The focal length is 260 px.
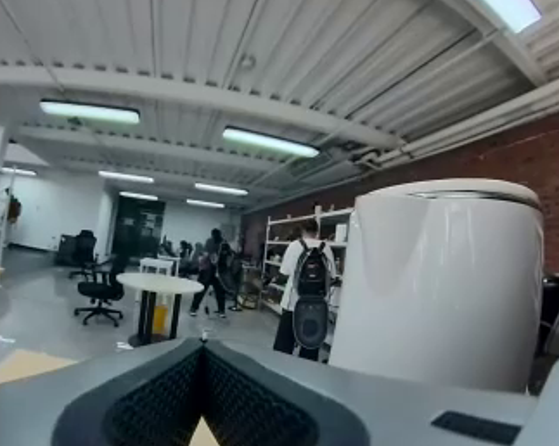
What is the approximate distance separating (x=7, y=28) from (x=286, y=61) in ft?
8.459

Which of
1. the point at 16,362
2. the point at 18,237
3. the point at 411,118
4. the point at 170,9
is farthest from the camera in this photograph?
the point at 18,237

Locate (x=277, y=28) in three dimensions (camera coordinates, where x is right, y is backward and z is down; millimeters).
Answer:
(68, -1761, -1481)

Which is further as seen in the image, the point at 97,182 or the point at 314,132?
the point at 97,182

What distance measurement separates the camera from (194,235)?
17.914ft

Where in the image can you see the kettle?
(447, 284)

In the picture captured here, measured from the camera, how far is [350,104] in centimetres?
286.2

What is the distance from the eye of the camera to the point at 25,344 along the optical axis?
1.577m

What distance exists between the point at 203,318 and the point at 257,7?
3.985 metres

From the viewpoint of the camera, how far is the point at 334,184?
480.7cm

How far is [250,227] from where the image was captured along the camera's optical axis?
614.8cm

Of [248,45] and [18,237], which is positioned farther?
[18,237]

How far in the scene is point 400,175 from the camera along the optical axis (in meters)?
3.576

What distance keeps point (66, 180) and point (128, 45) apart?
400.3 cm

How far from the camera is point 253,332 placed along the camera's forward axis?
3.738 meters

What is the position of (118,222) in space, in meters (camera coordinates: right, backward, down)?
(-3.339, -4.780, 0.001)

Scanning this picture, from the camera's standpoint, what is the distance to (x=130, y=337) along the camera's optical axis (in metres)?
2.500

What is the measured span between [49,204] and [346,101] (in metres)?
5.697
